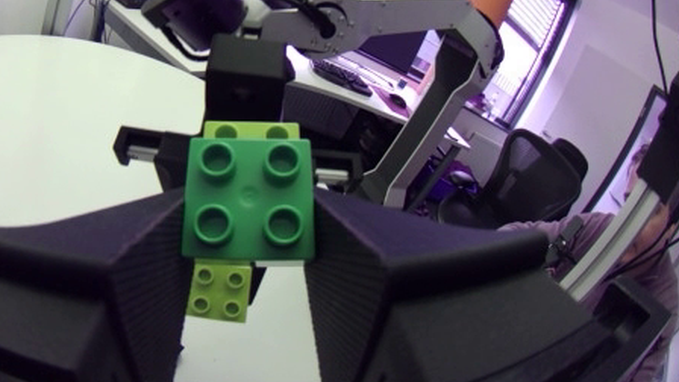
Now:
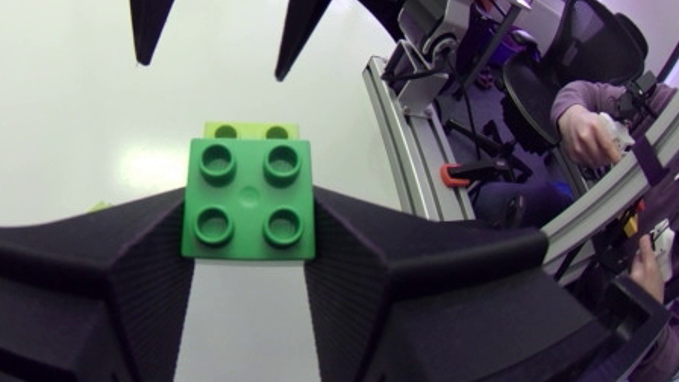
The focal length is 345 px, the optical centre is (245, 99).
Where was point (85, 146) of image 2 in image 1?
hidden
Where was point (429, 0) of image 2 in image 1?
[372, 188]
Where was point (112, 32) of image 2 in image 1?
[84, 171]
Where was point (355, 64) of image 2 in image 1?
hidden
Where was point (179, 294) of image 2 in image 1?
on the gripper
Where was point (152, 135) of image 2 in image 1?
hidden
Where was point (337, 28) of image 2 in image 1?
hidden
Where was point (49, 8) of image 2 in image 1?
[25, 127]
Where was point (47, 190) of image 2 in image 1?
hidden
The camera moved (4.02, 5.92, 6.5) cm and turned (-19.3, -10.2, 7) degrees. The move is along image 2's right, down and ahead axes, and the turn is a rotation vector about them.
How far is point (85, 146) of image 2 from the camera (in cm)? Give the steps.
Same point in image 1: hidden, so can't triangulate
Depth by eye ≈ 33.4 cm
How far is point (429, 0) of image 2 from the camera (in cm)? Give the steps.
Same point in image 1: (372, 188)
Lens distortion: too large to triangulate
Depth by eye ≈ 35.9 cm
